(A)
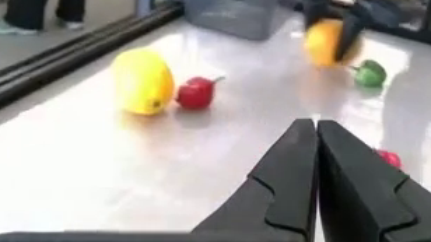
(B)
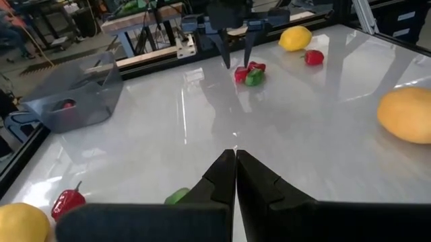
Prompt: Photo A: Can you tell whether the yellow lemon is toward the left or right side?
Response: left

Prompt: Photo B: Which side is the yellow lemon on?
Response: right

